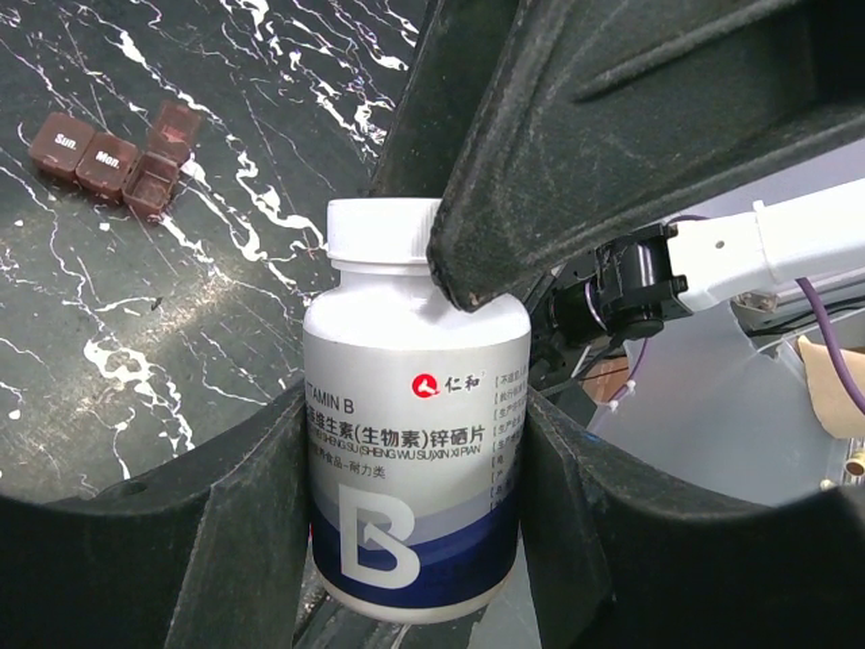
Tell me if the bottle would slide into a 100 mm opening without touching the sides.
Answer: yes
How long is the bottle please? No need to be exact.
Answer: The overall length of the bottle works out to 85 mm.
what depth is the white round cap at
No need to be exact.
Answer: From the viewpoint of this photo, the white round cap is 101 mm away.
